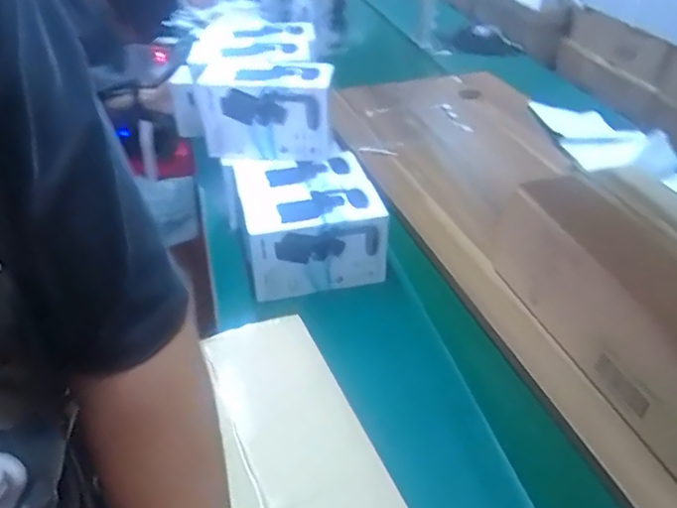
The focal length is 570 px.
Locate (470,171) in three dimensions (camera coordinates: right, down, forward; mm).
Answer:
(298, -188, 1297)

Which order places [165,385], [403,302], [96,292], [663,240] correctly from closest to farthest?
[96,292] < [165,385] < [663,240] < [403,302]

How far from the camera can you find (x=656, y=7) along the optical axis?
0.395 m

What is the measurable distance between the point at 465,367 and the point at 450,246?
0.766 feet

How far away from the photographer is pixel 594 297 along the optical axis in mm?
763

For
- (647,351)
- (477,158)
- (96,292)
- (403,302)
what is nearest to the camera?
(96,292)

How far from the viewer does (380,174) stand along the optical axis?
1.242m

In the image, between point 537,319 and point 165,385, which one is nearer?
point 165,385

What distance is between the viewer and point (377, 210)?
3.065 feet

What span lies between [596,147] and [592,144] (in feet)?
0.085

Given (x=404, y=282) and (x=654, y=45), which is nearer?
(x=404, y=282)

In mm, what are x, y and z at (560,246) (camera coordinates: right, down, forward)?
(314, -11, 811)

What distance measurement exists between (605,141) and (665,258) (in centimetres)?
70.1

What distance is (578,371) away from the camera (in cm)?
80.9

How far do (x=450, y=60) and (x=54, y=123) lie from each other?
5.961 ft

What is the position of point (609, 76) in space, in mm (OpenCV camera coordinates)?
(797, -520, 1682)

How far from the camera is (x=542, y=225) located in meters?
0.848

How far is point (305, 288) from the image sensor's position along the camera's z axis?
97.7 cm

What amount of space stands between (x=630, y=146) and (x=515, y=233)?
573mm

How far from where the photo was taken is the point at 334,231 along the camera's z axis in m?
0.922

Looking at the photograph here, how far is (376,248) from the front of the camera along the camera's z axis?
0.961 m

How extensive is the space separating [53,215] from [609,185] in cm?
86.0

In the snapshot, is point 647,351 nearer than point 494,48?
Yes
